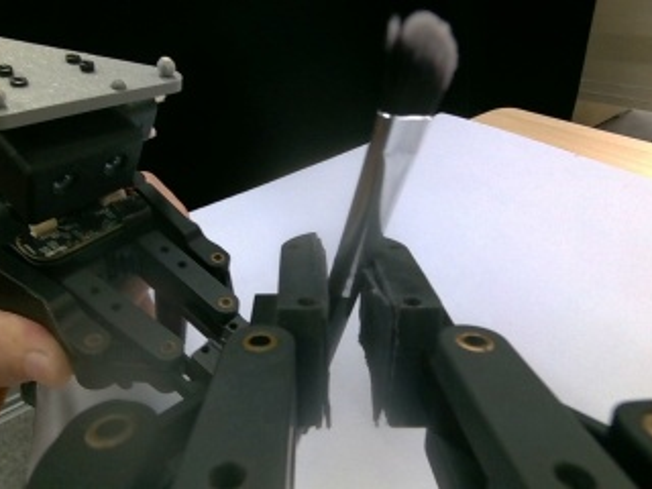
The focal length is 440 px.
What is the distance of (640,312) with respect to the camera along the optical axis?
269 mm

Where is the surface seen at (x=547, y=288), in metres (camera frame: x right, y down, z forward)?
(0.144, 0.029, 0.298)

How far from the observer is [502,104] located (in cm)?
107.7

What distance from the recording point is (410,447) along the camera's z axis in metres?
0.226

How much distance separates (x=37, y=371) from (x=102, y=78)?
0.093 metres

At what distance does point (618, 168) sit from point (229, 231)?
381 millimetres

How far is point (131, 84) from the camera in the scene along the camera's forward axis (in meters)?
0.130

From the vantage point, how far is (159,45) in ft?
2.086

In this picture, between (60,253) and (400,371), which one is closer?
(400,371)

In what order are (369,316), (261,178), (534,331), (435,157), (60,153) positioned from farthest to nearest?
(261,178) → (435,157) → (534,331) → (60,153) → (369,316)

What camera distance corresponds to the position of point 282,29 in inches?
28.51

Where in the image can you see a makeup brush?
[390,153]

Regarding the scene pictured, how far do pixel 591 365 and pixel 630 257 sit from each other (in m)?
0.102

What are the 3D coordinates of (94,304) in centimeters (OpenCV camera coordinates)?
(-7.4, 1.9, 13.7)

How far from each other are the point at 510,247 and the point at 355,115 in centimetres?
59.8

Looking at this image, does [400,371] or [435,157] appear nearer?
[400,371]

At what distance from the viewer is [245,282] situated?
0.364 metres

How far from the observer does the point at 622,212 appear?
345mm
